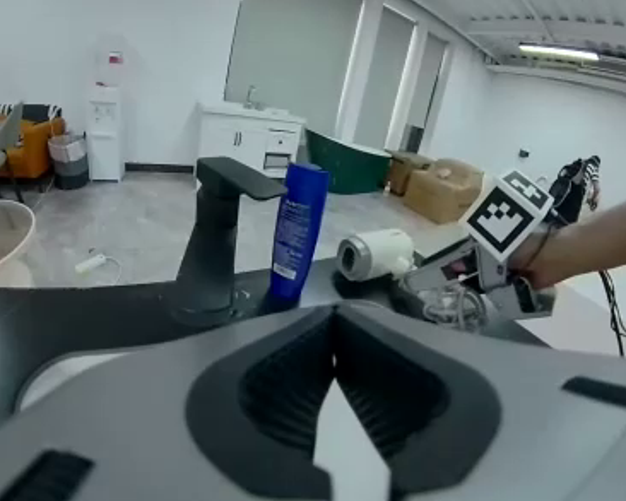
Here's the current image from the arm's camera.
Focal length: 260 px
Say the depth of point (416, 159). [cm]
Depth: 288 cm.
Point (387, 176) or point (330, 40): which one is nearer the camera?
Point (330, 40) sits closer.
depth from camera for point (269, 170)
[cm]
240 cm, roughly.
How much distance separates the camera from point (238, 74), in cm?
It's roughly 215 cm from the lens.
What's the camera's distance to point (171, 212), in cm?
Maybe 180 cm.
